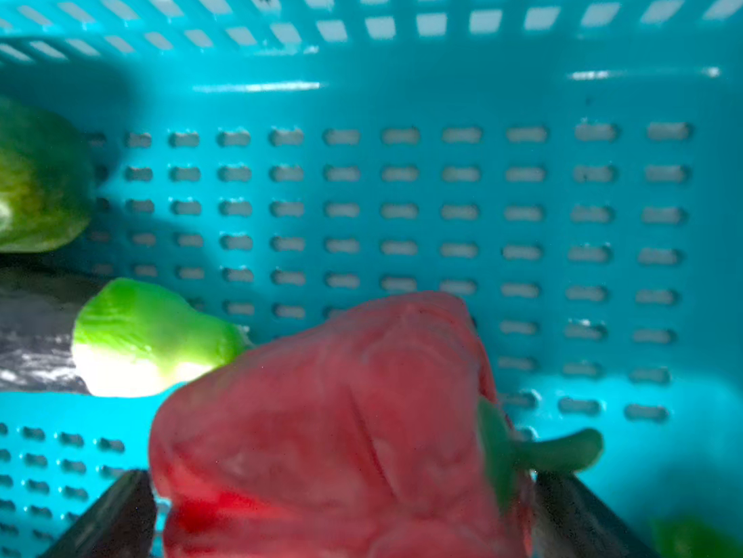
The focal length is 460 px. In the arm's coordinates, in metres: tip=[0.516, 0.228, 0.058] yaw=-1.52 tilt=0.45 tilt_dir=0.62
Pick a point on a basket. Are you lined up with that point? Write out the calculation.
Basket: at (449, 83)
Going straight down, the gripper lands at: (331, 490)
Offset right in the picture ≈ 0.022 m
Offset up in the picture ≈ 0.081 m
Picture right, in the arm's axes = (cos(yaw), sin(yaw)) = (cos(-1.52), sin(-1.52)) = (0.051, -0.999)
Picture up, in the arm's axes = (-sin(yaw), cos(yaw)) = (0.999, 0.051)
Move = offset right × picture right + offset up × picture up = 0.022 × (0.051, -0.999) + 0.081 × (0.999, 0.051) = (0.082, -0.018) m
New position = tip + move = (0.516, 0.228) + (0.082, -0.018) = (0.598, 0.210) m
Distance to move = √(0.082² + (-0.018)²) = 0.084 m
Lined up (within 0.02 m)? 0.084 ≥ 0.02, so no
